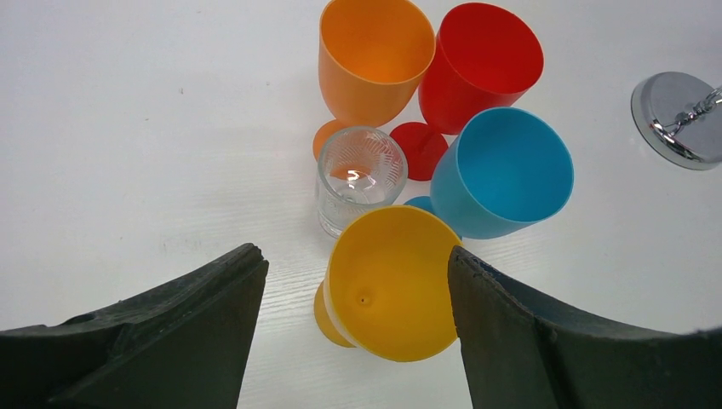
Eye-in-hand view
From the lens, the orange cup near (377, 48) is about 12 in away.
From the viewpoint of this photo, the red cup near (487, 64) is 12 in away.
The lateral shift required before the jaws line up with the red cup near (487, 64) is 4 in to the right.
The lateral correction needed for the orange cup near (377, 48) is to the right.
